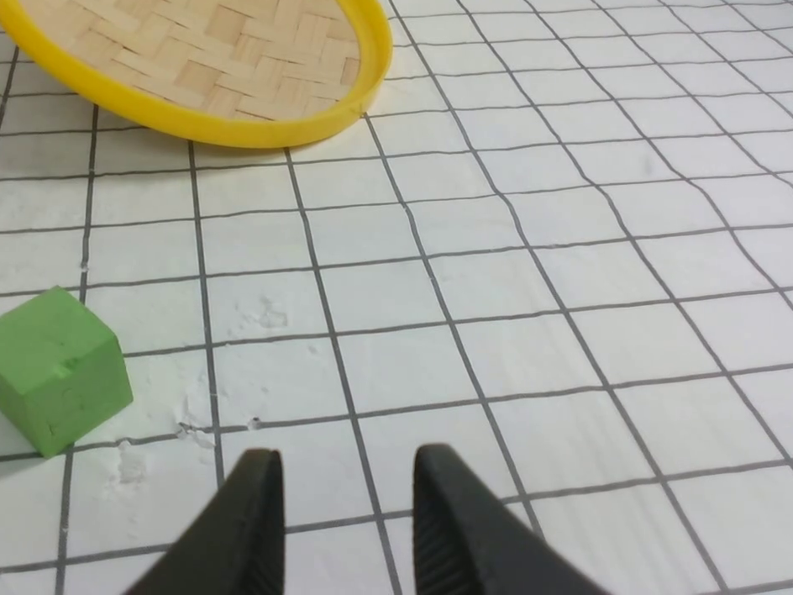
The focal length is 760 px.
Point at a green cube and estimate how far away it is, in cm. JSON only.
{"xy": [44, 350], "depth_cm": 23.6}
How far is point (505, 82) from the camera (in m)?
0.44
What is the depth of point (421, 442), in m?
0.26
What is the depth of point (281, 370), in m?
0.28
